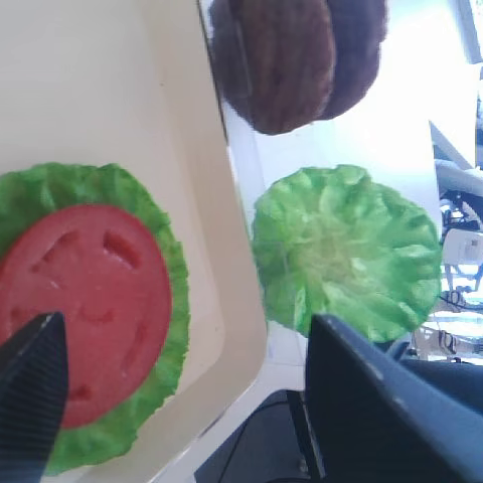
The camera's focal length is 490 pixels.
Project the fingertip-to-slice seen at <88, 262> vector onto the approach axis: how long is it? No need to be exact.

6 centimetres along the approach axis.

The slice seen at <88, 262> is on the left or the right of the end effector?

Hmm, left.

